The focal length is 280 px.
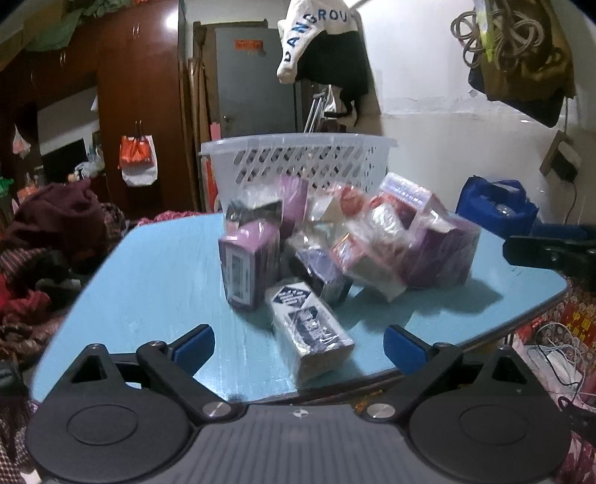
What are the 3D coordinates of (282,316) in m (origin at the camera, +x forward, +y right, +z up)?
(0.178, -0.010, -0.034)

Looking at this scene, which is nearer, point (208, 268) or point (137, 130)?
point (208, 268)

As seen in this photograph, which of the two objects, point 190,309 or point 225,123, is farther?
point 225,123

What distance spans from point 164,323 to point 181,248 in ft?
0.53

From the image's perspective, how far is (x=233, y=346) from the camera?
197mm

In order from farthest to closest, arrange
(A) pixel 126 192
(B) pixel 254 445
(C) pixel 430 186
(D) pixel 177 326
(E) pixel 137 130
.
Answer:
(A) pixel 126 192 → (E) pixel 137 130 → (C) pixel 430 186 → (D) pixel 177 326 → (B) pixel 254 445

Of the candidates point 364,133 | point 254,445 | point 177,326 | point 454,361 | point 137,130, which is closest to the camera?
point 254,445

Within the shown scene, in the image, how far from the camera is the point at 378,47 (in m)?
1.03

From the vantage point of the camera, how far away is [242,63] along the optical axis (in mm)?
2152

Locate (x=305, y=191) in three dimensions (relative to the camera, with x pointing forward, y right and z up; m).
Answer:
(0.301, 0.008, 0.081)

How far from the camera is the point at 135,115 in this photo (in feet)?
6.05

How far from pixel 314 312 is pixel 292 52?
4.297 ft

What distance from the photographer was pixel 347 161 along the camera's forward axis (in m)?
0.37

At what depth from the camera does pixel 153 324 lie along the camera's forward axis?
21.8cm

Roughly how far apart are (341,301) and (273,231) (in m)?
0.08

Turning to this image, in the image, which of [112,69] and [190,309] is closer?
[190,309]

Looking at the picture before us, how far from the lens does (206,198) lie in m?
2.51

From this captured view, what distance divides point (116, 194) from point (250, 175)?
2.41 metres

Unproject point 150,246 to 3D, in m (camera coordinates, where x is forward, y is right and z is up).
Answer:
(0.366, -0.216, 0.026)

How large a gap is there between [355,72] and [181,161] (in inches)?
65.21

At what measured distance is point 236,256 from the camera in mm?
207

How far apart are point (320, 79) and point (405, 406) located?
1471 millimetres

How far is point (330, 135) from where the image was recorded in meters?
0.34
